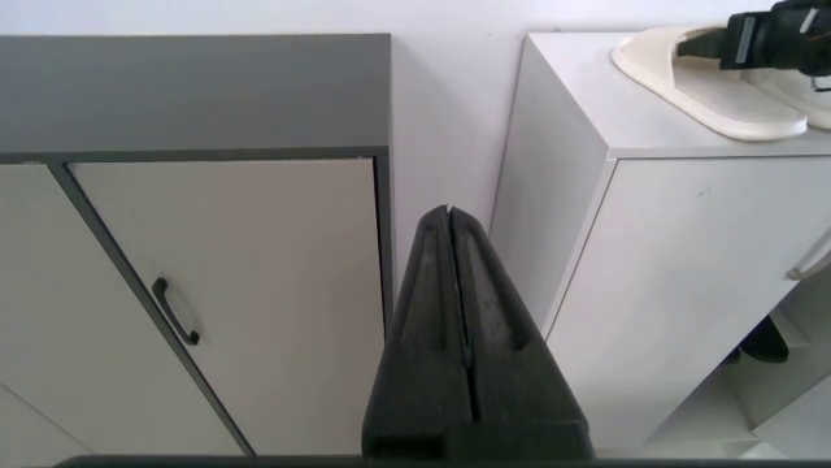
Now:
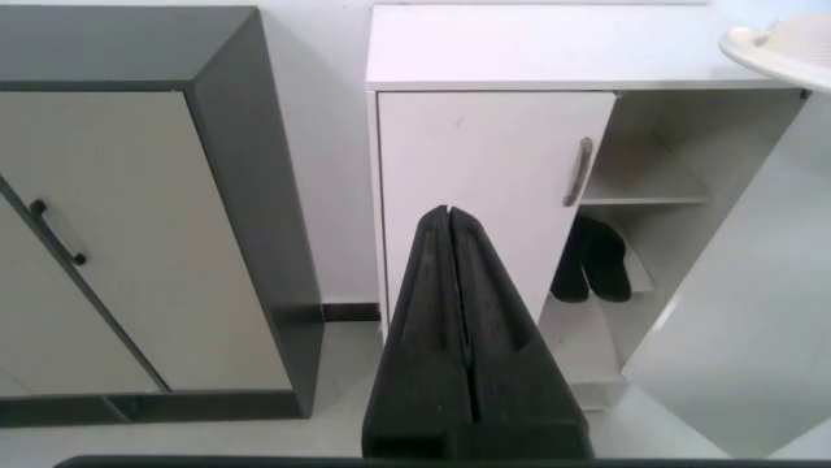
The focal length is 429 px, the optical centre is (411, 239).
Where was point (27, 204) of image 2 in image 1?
[148, 283]
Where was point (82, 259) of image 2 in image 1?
[196, 338]
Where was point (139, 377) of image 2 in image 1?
[228, 448]
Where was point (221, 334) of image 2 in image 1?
[332, 407]
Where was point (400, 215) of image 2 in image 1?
[594, 292]
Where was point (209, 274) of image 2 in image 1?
[341, 352]
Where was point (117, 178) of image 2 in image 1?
[265, 256]
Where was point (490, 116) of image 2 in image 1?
[750, 187]
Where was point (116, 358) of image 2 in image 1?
[203, 429]
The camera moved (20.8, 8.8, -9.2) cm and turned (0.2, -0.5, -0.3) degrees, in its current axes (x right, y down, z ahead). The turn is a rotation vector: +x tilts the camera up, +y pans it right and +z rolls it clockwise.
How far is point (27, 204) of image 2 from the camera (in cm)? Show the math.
Match in image 1: (148, 283)
Lens distortion: small
Without the rotation = (148, 283) rotated by (-0.2, 0.5, 0.3) degrees = (153, 283)
Parallax in x = 153 - 27 = 126 px
Pixels from centre = 153 - 411 = -258 px
Depth = (focal length × move right - pixels from centre × move ahead) / parallax = (429 × 20.8 - (-258) × (-9.2)) / 126 = (8923.2 - 2373.6) / 126 = 6549.6 / 126 = 52.0 cm
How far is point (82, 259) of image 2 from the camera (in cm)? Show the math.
Match in image 1: (196, 338)
Lens distortion: small
Without the rotation = (196, 338) rotated by (-0.2, 0.5, 0.3) degrees = (200, 338)
Parallax in x = 200 - 82 = 118 px
Pixels from centre = 200 - 411 = -211 px
Depth = (focal length × move right - pixels from centre × move ahead) / parallax = (429 × 20.8 - (-211) × (-9.2)) / 118 = (8923.2 - 1941.2) / 118 = 6982 / 118 = 59.2 cm
